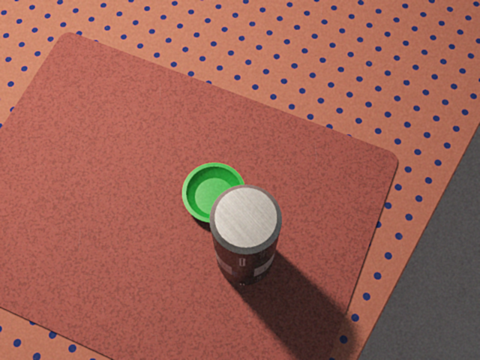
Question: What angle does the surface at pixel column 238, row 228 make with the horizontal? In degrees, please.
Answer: 0

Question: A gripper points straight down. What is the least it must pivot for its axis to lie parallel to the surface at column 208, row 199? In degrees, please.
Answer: 90

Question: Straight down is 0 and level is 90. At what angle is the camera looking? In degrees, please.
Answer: 21

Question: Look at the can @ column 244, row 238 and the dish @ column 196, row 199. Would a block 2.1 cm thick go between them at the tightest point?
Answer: no

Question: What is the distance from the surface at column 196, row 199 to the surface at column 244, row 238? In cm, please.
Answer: 15.7

